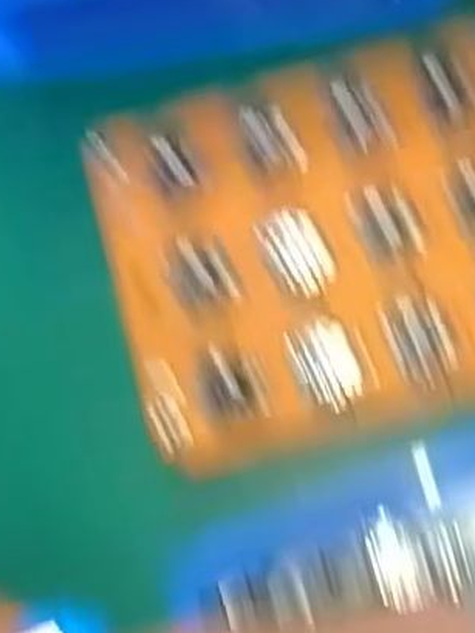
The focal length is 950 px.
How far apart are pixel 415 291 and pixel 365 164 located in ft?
0.192

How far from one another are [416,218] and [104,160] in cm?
13.1

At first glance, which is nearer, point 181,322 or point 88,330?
point 181,322

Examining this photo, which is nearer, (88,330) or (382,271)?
(382,271)

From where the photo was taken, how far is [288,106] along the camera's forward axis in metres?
0.418

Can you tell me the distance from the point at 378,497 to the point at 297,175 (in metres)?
0.141

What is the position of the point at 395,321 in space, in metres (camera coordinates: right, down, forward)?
(0.064, 0.002, 0.384)

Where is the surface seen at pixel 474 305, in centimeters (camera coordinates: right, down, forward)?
(9.6, -0.5, 38.0)

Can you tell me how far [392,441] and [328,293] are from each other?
0.068 meters

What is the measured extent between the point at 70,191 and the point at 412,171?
71.7 cm

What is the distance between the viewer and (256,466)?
37.7 centimetres

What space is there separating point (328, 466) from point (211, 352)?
0.067m

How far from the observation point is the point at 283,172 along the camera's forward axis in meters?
0.414

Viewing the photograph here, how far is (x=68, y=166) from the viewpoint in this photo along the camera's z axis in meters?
1.051

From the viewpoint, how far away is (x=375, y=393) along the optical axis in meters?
0.370

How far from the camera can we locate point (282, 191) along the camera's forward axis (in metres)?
0.408

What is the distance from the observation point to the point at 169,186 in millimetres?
411

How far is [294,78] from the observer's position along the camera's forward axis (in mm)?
421

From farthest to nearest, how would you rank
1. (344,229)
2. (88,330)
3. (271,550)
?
(88,330)
(344,229)
(271,550)

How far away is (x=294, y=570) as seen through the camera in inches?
14.12

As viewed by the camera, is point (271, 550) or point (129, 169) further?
point (129, 169)

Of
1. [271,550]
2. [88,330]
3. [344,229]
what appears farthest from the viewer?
[88,330]

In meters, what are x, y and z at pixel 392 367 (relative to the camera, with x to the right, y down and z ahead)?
(0.062, 0.020, 0.377)
